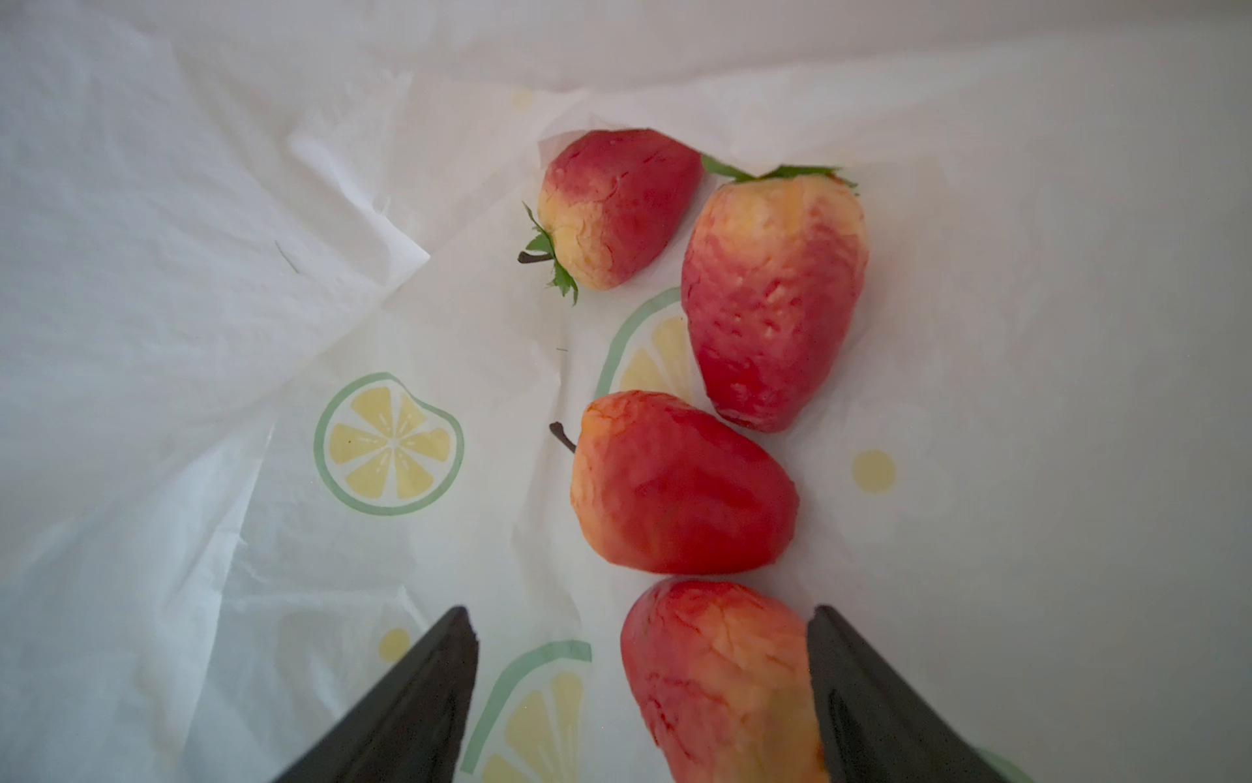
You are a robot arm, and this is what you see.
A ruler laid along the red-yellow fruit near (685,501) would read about 7.0 cm.
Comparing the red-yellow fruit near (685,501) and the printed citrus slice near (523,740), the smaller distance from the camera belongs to the red-yellow fruit.
